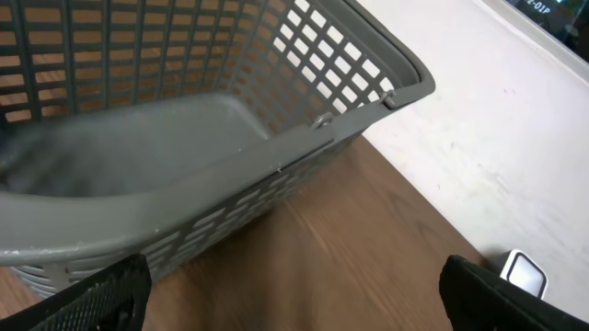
Input: So how far away from us is the surface at (16, 33) in this picture?
Output: 270 mm
Input: I need to know: is the surface at (479, 200) over 300 mm from the camera? Answer yes or no.
Output: yes
Input: What's nearer the camera in this picture, the surface at (187, 161) or the surface at (63, 193)?
Output: the surface at (63, 193)
Input: How far is the surface at (112, 78) from where the picture was taken?
Output: 370 mm
Input: How far from the surface at (543, 206) is the surface at (16, 33)?
Output: 825 mm
Input: Where along the depth axis is the surface at (118, 92), counting from the camera?
Output: 391 mm
